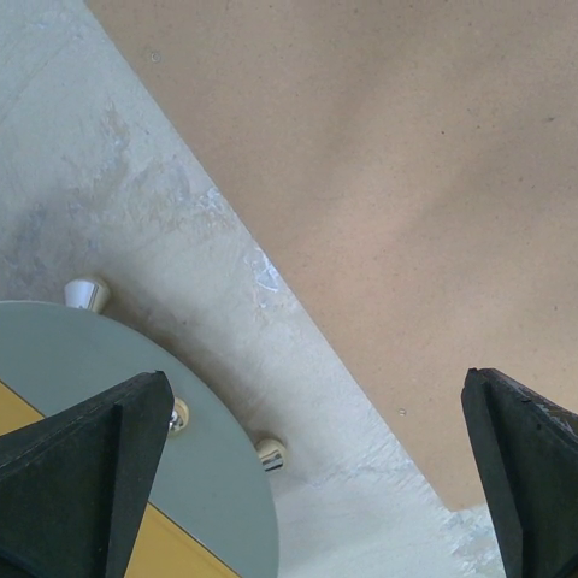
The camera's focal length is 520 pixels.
Sideways move to line up with the brown backing board at (531,180), please. Answer: Right: 9.2 cm
How far away from the viewer does the brown backing board at (531,180) sit? Answer: 23.4 cm
